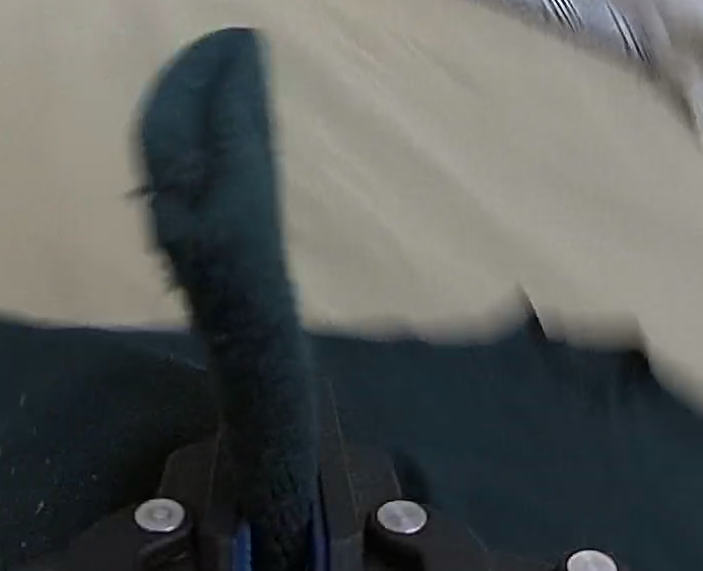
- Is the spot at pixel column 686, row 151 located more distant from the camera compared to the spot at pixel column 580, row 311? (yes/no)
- Yes
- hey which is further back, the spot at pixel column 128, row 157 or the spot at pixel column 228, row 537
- The spot at pixel column 128, row 157
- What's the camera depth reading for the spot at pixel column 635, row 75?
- Around 1263 mm
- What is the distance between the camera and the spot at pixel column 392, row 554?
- Around 79 mm
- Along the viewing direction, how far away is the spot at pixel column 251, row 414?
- Around 82 mm
